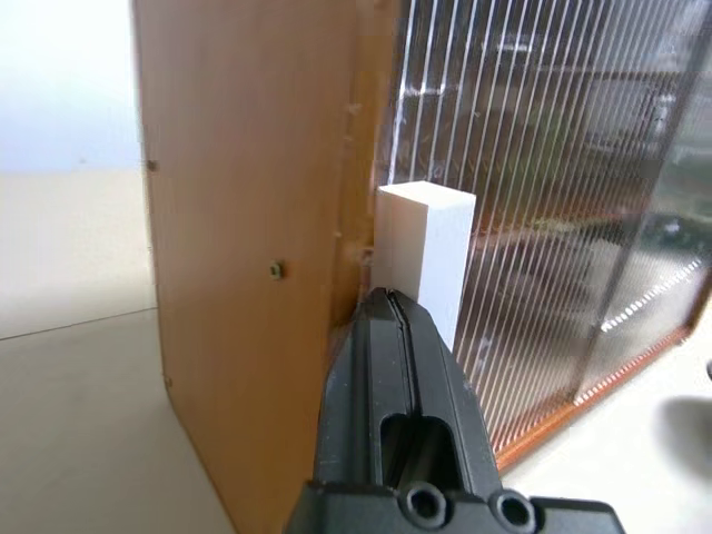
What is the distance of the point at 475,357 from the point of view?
15.8cm

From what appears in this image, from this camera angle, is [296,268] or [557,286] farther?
[557,286]

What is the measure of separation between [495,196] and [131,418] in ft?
0.668

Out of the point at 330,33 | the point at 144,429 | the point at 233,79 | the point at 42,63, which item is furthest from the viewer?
the point at 42,63

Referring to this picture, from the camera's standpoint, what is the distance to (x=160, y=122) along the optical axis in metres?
0.157

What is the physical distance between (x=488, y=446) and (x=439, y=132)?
7.2 cm

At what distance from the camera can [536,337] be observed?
18.0cm

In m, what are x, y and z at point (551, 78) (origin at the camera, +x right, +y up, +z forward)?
(0.056, 0.055, 0.125)

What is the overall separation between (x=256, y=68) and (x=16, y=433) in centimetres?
21.4

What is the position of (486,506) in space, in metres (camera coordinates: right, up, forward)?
(0.017, -0.031, 0.057)

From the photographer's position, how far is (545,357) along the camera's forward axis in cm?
19.1

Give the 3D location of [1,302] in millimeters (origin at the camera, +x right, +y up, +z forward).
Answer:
(-241, -23, 294)

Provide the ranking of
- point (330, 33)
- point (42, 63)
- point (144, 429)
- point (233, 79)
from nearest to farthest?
point (330, 33), point (233, 79), point (144, 429), point (42, 63)

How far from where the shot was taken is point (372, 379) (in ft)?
0.228

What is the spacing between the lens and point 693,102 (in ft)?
0.598

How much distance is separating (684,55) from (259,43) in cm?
16.5

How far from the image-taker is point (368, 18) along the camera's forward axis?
7.6 centimetres

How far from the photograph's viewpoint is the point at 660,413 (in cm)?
27.1

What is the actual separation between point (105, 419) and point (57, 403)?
30 millimetres

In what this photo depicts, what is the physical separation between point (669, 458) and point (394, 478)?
0.247m

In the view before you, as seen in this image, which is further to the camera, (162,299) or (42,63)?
(42,63)

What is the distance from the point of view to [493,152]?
121 mm
